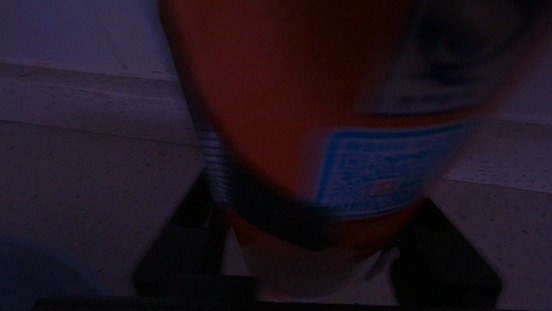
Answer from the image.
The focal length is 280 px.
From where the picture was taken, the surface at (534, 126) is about 151 millimetres away.
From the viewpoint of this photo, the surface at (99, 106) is 170 millimetres away.
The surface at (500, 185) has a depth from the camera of 174 millimetres.
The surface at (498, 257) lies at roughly 151 millimetres from the camera.
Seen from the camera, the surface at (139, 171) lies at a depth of 174 millimetres.
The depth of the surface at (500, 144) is 158 millimetres.
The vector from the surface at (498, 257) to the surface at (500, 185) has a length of 48 millimetres.
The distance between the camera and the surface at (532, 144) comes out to 155 millimetres.
